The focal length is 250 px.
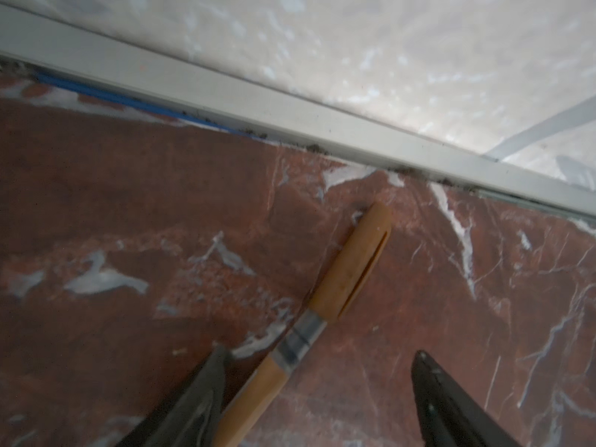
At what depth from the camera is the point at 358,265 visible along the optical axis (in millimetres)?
113

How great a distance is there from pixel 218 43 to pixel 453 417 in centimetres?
16.0

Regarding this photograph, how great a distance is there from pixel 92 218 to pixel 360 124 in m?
0.14

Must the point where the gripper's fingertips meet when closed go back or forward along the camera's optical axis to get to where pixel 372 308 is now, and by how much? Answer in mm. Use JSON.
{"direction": "forward", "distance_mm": 27}

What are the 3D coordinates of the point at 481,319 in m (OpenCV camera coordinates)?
(0.106, 0.051, 0.136)

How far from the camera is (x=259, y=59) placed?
0.13 metres

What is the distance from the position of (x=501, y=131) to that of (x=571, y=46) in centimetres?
6.0

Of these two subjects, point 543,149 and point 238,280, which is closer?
point 238,280

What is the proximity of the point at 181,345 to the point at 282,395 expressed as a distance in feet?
0.15

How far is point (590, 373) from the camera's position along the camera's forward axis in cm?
15.1

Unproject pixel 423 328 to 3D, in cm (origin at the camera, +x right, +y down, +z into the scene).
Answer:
(6.6, 5.1, 12.6)

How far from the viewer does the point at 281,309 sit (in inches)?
4.35

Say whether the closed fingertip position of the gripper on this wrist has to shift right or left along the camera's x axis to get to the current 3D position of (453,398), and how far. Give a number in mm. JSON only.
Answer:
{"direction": "right", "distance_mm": 36}

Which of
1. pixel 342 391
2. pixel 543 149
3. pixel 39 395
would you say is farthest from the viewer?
pixel 543 149

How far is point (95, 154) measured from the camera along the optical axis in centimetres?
10.3

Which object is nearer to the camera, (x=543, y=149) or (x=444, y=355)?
(x=444, y=355)

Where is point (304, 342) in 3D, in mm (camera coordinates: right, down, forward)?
(3, 47, 106)

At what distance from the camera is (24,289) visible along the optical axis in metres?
0.09

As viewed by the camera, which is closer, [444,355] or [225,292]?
[225,292]

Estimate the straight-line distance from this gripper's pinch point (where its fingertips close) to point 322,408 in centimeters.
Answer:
2.9

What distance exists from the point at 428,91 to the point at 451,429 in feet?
0.46

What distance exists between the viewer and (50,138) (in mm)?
100

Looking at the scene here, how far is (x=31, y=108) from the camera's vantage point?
0.10 meters

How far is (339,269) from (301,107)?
0.09 metres

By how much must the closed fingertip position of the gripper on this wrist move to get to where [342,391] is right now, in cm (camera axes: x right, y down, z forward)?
(1.3, 2.0, 1.7)

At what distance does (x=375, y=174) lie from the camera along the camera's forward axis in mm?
131

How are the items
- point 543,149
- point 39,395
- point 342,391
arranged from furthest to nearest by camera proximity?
1. point 543,149
2. point 342,391
3. point 39,395
